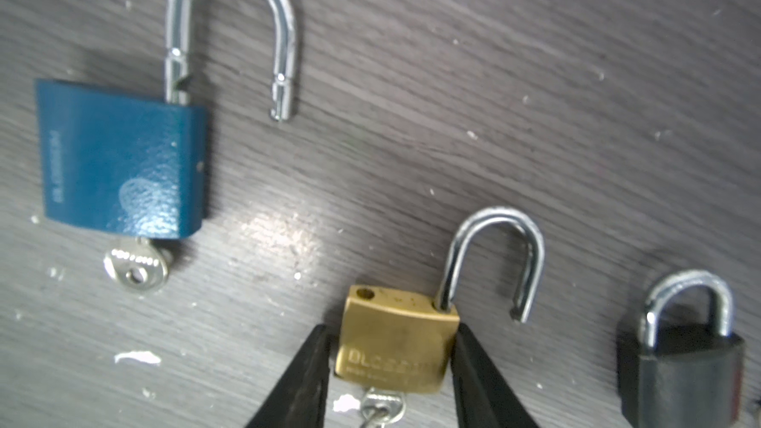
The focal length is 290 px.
Moving the shut black padlock located at (682,373) toward the open blue padlock located at (120,164): up or down, as seen in the picture?
up
Relative to where the brass padlock located at (399,342) is in the frame, is the open blue padlock located at (120,164) up or down?
up
Is the brass padlock located at (399,342) sitting left or right of the shut black padlock located at (682,373) in the photo?
left
Without touching the camera, which way should the open blue padlock located at (120,164) be moved sideways so that it's centred horizontally in the frame?
right
